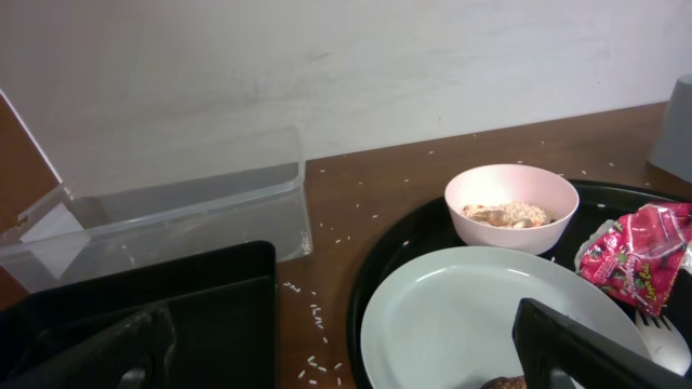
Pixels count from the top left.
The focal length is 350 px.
Relative to the camera, the spot at (575, 219) sits at a depth of 14.2 inches.
From where the picture was taken, the spot at (554, 236) is about 12.0 inches away.
The spot at (342, 339) and the spot at (87, 27) differ in depth, and the closer of them is the spot at (342, 339).
